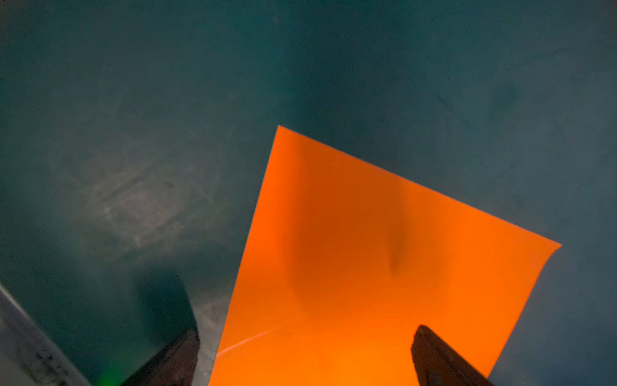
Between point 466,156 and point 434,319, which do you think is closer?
point 466,156

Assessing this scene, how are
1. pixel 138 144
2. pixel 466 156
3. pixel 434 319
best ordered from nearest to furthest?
1. pixel 138 144
2. pixel 466 156
3. pixel 434 319

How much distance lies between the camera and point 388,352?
0.130 meters

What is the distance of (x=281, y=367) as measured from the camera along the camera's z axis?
113 millimetres

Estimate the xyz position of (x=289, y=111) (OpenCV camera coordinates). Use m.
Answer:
(-0.006, -0.036, 0.086)

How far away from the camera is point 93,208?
3.06 inches

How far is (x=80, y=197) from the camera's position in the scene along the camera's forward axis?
2.99 inches

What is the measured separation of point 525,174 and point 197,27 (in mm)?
175

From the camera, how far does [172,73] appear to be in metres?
0.074

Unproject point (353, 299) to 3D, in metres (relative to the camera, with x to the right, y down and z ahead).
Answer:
(0.026, 0.046, 0.115)

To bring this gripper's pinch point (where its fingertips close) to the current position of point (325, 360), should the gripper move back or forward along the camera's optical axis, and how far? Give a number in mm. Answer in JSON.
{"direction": "forward", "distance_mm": 25}

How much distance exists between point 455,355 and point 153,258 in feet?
0.380

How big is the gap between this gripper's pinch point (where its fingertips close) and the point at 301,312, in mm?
15

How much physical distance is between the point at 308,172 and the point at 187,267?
0.207 feet

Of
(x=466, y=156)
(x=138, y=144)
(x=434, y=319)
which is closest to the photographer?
(x=138, y=144)

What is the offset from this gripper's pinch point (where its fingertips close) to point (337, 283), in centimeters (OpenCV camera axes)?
(1.8, -1.4, 1.6)

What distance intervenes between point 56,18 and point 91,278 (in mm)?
81

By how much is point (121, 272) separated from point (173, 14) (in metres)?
0.089

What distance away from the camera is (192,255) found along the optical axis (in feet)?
0.295

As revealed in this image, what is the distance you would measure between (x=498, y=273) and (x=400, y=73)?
0.437 ft

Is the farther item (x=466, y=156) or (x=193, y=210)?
(x=466, y=156)

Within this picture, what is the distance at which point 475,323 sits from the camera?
14.4 centimetres

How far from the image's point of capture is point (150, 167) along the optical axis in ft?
0.259

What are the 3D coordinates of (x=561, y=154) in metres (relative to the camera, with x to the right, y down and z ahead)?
(0.151, -0.030, 0.127)

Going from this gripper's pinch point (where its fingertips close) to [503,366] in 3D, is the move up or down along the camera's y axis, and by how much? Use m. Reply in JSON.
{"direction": "down", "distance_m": 0.062}

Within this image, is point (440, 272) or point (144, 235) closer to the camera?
point (144, 235)

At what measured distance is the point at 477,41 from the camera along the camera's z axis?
0.098 metres
